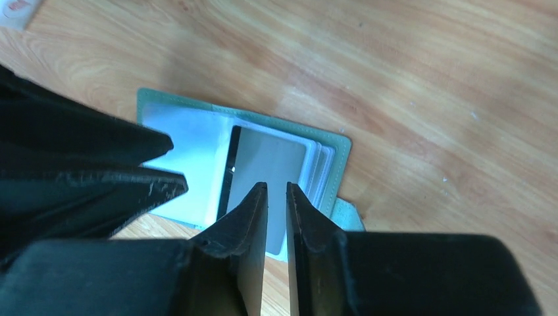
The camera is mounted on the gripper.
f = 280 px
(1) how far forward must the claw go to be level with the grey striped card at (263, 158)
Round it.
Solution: 4 centimetres
